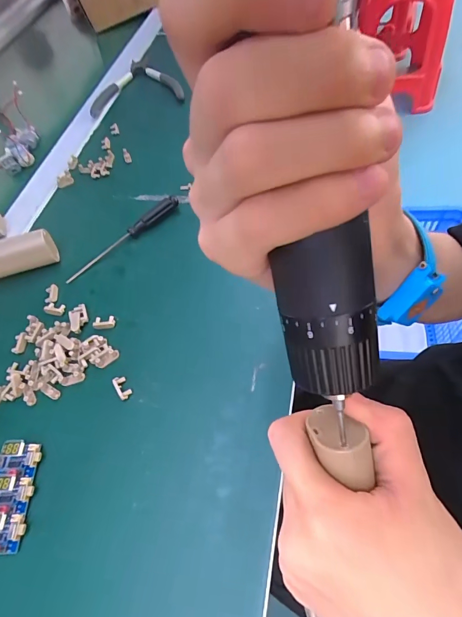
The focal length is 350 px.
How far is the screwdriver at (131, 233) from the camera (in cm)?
34.3
